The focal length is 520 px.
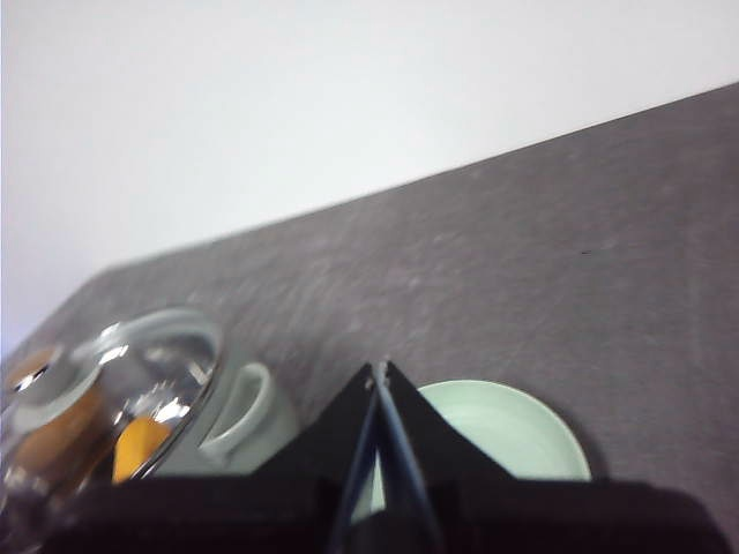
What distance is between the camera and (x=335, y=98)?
30.38 inches

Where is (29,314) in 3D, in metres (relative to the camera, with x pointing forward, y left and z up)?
(1.221, 0.815, -0.091)

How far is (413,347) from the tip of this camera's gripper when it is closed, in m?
0.38

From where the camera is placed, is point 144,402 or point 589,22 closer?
point 144,402

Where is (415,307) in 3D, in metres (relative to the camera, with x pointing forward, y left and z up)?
(0.563, -0.039, -0.035)

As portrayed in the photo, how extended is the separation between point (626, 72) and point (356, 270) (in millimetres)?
423

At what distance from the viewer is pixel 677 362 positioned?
37.5cm

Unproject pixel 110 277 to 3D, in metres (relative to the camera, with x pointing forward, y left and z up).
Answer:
(1.105, 0.567, -0.005)

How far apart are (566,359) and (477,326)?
0.10 m

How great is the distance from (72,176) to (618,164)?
939mm

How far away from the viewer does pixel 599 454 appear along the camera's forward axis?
348mm

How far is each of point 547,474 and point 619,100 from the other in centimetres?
53.1

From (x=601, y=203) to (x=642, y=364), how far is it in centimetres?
23.3

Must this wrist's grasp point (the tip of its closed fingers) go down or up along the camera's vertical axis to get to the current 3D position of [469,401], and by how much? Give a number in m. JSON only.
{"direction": "down", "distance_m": 0.073}

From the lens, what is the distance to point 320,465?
0.08 meters

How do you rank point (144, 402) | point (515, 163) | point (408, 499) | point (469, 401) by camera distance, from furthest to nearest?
point (515, 163)
point (144, 402)
point (469, 401)
point (408, 499)

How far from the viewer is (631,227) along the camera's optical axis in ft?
1.68

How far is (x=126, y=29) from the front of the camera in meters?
0.78

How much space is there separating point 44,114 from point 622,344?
0.98 meters

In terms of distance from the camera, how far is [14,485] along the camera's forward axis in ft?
1.31

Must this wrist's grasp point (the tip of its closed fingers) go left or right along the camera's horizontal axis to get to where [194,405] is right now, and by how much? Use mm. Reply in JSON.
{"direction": "left", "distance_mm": 122}

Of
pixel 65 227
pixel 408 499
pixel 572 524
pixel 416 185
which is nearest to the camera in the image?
pixel 572 524

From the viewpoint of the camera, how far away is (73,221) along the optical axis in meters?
1.06

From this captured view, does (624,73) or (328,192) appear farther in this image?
(328,192)

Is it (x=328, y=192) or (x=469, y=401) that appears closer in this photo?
(x=469, y=401)

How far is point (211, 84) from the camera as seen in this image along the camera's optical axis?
31.66 inches

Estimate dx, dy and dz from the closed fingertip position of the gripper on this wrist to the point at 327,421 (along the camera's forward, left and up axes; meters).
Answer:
(-0.037, 0.009, -0.001)
